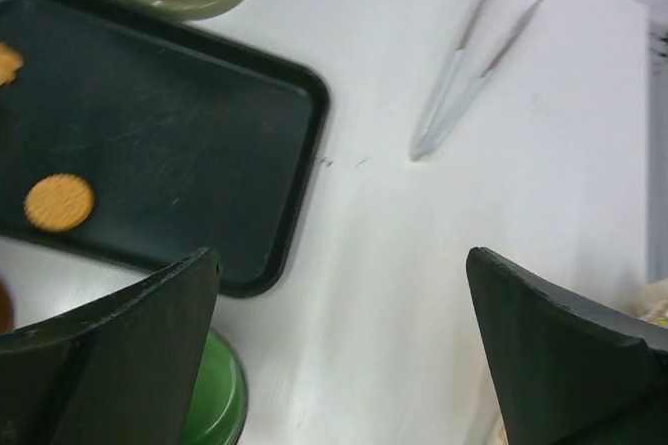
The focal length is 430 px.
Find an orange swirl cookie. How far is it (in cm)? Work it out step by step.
Position in the image: (58, 200)
Endpoints: (59, 174), (59, 231)
Span in pixels = 231 - 174 = 57 px
True span ~ 5.0 cm
Distance from the camera = focal length * true span / span in pixels = 430 * 5.0 / 57 = 37.7 cm
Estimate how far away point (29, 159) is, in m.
0.38
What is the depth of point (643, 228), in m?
0.53
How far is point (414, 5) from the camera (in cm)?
52.7
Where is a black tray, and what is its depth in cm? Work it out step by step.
Position in the image: (147, 107)
Endpoints: (75, 252), (144, 11)
Span in pixels = sqrt((144 - 75)**2 + (252 - 11)**2) = 251 px
True span ~ 23.7 cm
Distance from the camera = focal length * true span / span in pixels = 430 * 23.7 / 251 = 40.6 cm
